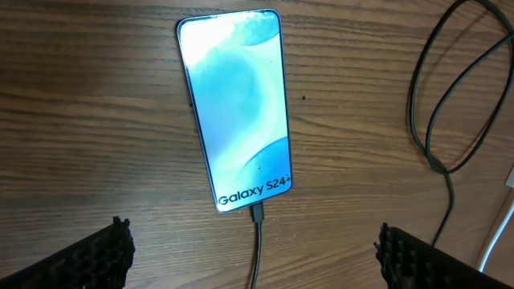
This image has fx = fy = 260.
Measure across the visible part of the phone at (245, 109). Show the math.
True size ≈ 7.4 cm
Endpoints: (195, 116), (286, 105)
Size in pixels = √((286 - 195)² + (116 - 105)²) = 92 px
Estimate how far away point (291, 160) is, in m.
0.239
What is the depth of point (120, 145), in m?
0.188
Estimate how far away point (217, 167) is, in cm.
21.5
